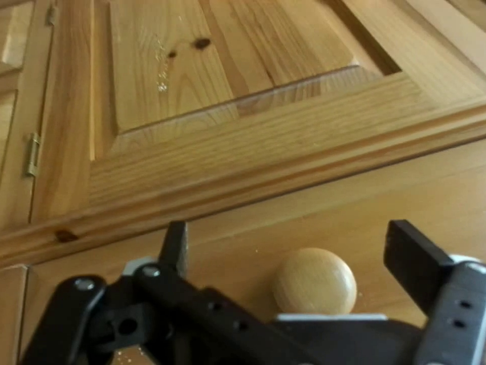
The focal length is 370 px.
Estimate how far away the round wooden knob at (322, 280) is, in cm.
20.8
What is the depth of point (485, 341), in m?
0.080
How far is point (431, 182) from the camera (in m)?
0.254
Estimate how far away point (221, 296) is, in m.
0.096
